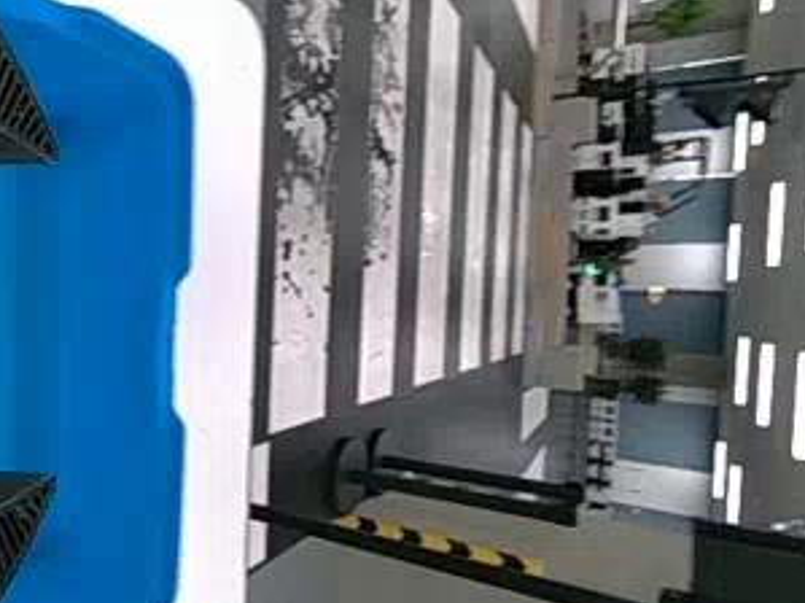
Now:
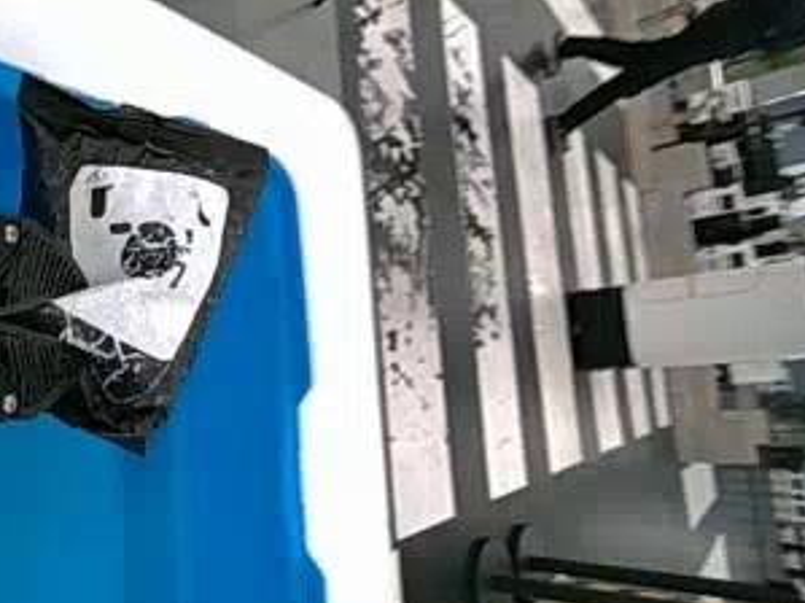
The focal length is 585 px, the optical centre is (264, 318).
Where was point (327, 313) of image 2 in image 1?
[216, 212]
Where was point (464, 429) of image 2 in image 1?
[343, 340]
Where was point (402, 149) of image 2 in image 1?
[320, 59]
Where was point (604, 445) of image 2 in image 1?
[463, 365]
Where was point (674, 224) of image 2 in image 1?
[558, 172]
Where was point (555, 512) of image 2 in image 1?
[412, 420]
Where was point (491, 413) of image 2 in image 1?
[369, 327]
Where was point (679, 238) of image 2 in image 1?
[561, 186]
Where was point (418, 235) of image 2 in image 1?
[324, 150]
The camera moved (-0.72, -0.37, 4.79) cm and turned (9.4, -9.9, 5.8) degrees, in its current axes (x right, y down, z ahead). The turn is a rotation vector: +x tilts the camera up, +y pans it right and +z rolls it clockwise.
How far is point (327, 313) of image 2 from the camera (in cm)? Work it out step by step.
Same point in image 1: (216, 212)
Lens distortion: small
Without the rotation = (216, 212) rotated by (-9.4, 9.9, -5.8) degrees = (312, 309)
Parallax in x = 312 - 327 = -15 px
Pixels from centre = 312 - 264 = 48 px
Depth = (focal length × move right - pixels from centre × move ahead) / parallax = (585 × (-0.72) - 48 × 4.79) / (-15) = (-421.2 - 229.92) / (-15) = -651.12 / (-15) = 43.4 cm
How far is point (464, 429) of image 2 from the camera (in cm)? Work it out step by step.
Same point in image 1: (343, 340)
Lens distortion: small
Without the rotation = (343, 340) rotated by (-9.4, 9.9, -5.8) degrees = (459, 427)
Parallax in x = 459 - 464 = -5 px, too small to triangulate
Depth ≈ 224.6 cm
